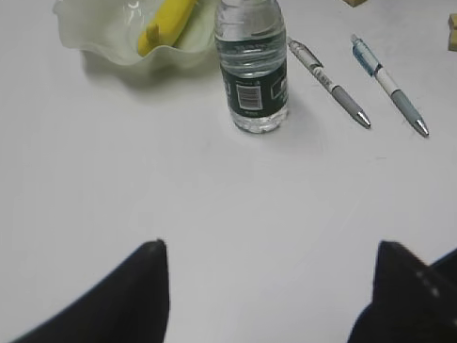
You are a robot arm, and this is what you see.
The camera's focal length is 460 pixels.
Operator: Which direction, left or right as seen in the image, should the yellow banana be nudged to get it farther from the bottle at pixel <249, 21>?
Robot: left
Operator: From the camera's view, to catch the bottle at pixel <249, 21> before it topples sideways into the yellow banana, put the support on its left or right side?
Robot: left
